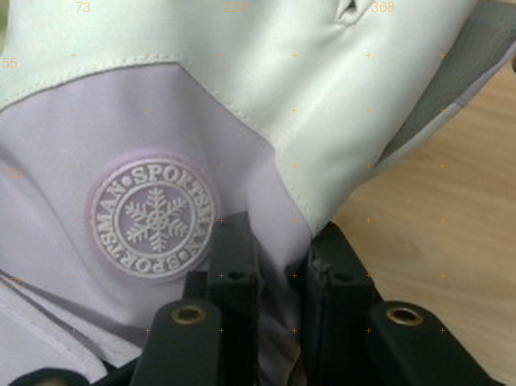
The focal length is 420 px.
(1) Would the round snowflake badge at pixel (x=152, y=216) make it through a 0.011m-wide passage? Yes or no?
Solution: no
